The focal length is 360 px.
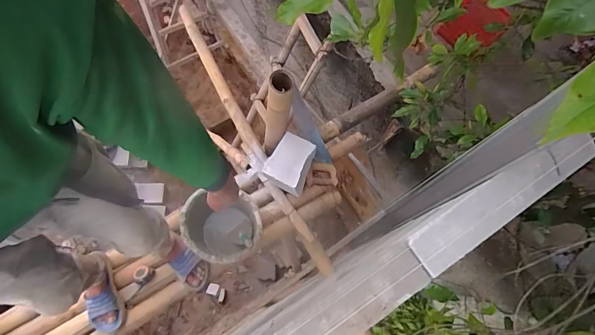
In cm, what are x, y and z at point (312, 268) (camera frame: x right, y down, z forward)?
(12.0, 79.9, 281.8)

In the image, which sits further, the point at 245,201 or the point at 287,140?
the point at 287,140

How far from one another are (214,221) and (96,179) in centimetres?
73.7

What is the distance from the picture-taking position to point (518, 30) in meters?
1.097

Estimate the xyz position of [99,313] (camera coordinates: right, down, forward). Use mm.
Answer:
(-677, 499, 1220)

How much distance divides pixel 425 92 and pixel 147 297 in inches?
50.30

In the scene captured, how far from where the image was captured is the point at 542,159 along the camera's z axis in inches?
33.81

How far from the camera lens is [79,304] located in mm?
1319

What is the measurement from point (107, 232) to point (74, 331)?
797 mm

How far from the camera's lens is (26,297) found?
69.1 centimetres

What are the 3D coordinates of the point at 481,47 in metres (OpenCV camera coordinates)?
(0.634, -0.412, 1.227)

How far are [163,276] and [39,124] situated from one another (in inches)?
46.88

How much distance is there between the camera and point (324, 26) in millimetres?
2214

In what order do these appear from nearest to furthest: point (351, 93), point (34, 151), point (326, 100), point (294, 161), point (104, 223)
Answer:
point (34, 151) < point (104, 223) < point (294, 161) < point (351, 93) < point (326, 100)

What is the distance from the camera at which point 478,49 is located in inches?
48.82

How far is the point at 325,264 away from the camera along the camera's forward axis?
1461mm

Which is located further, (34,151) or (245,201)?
(245,201)

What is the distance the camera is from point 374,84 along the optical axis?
1.965m

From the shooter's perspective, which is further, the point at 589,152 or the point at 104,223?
the point at 589,152

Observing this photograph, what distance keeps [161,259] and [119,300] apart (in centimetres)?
20.1

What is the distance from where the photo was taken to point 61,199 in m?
0.540

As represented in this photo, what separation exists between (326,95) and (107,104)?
2.519 m

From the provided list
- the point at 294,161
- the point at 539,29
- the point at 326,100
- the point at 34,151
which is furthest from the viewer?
the point at 326,100
